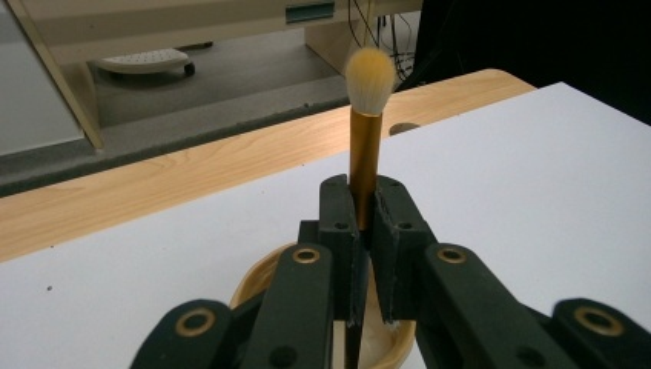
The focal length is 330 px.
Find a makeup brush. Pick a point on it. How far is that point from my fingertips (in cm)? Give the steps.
Where the fingertips would meet: pixel (354, 206), depth ~ 11.4 cm
Makeup brush: pixel (369, 68), depth ~ 8.1 cm
Forward = object depth - fingertip depth = 8.1 - 11.4 = -3.3 cm
Right of the fingertips ~ 0.1 cm
Down from the fingertips ~ -3.6 cm
Total distance = sqrt(forward**2 + right**2 + down**2) = sqrt((-3.3)**2 + 0.1**2 + (-3.6)**2) = 4.9 cm
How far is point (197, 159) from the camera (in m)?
0.344
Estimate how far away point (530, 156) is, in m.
0.338
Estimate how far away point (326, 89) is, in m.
1.629
